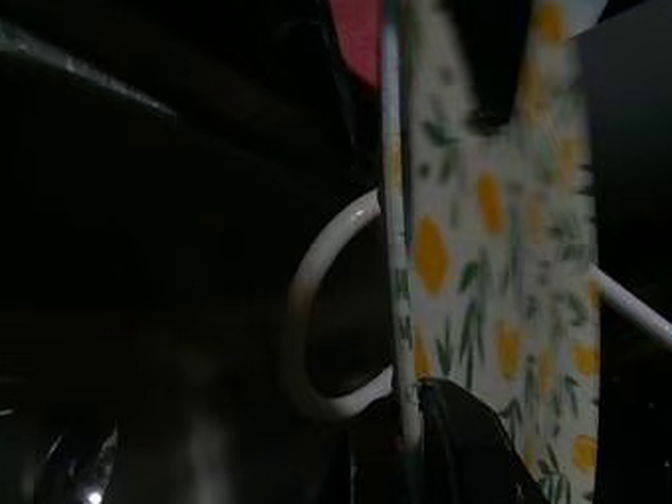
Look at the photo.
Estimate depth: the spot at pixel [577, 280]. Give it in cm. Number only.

22.8

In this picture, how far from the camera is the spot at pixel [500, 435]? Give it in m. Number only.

0.088

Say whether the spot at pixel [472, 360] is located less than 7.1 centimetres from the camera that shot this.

Nope

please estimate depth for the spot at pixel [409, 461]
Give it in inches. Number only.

3.4

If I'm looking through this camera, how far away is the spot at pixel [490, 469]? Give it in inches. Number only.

3.2

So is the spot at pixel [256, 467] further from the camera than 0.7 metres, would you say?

Nope

